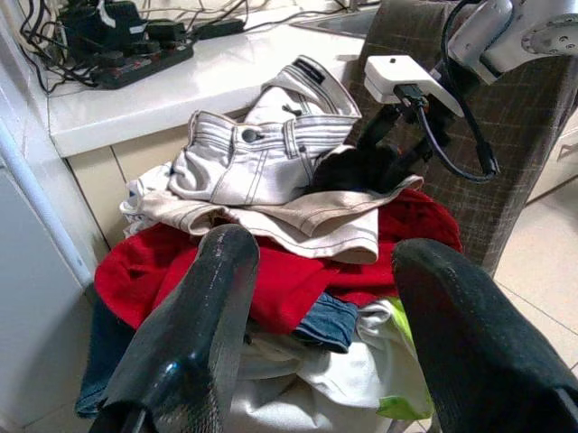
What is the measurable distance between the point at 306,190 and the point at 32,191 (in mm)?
232

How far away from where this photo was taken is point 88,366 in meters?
0.290

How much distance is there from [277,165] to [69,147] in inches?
11.10

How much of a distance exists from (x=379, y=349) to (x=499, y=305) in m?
0.301

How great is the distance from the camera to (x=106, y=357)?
11.33 inches

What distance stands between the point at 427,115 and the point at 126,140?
39.5 centimetres

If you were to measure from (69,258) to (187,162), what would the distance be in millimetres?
151

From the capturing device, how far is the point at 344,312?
30.6 cm

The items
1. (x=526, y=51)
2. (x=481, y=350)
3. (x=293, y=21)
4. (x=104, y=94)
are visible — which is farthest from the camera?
(x=293, y=21)

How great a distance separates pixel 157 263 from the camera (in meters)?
0.302

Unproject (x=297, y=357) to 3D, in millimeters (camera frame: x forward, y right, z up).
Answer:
(306, 3, -117)

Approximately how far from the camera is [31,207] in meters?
0.276

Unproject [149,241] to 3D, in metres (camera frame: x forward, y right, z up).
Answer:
(0.318, -0.125, -0.022)

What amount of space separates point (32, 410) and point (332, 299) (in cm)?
30.1

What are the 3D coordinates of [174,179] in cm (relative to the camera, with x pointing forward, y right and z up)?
(39.1, -12.6, 3.9)

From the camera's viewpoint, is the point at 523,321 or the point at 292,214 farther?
the point at 292,214

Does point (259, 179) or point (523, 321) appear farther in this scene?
point (259, 179)

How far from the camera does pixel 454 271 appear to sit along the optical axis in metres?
0.076

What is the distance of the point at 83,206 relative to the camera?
0.475m

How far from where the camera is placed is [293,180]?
378 millimetres

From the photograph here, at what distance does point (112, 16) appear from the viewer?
0.720 meters

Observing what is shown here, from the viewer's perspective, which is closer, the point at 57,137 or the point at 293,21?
the point at 57,137

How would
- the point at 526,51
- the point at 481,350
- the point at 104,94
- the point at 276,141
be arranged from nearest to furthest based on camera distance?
the point at 481,350
the point at 526,51
the point at 276,141
the point at 104,94
